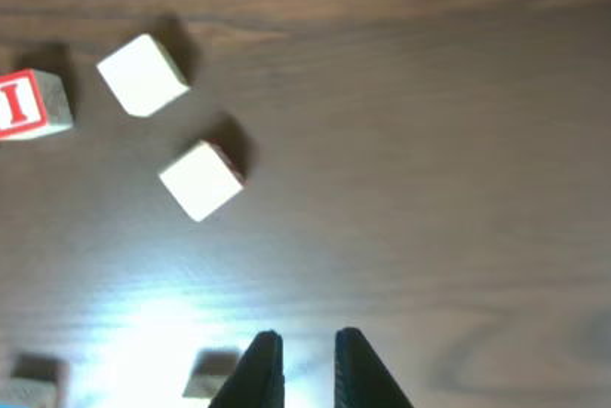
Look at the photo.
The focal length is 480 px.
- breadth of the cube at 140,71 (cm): 3.4
